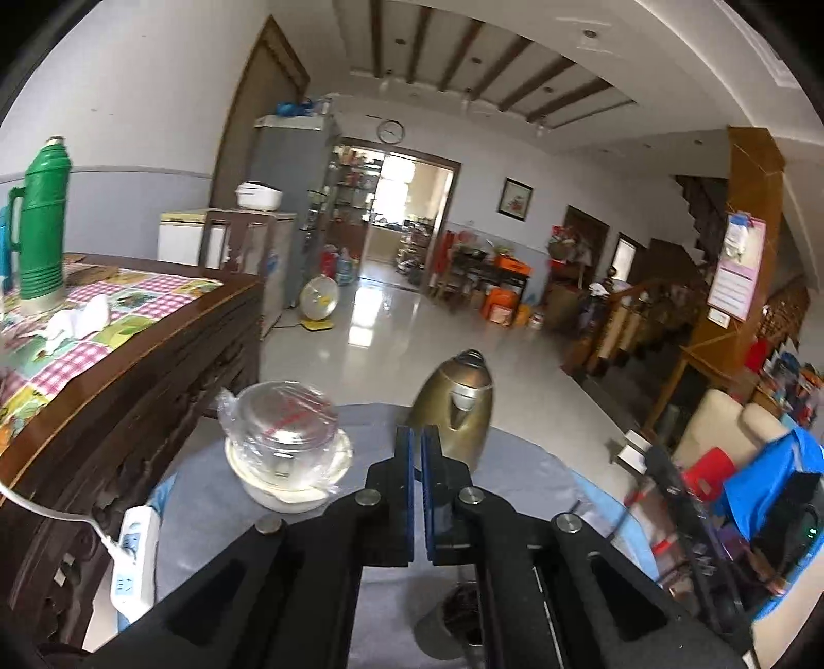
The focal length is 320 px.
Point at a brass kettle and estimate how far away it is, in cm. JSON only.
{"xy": [453, 400], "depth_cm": 47.6}
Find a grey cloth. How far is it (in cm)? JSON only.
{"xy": [207, 512], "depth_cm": 33.8}
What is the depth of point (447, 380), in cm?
49.1
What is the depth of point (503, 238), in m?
4.36
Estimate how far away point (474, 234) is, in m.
4.27
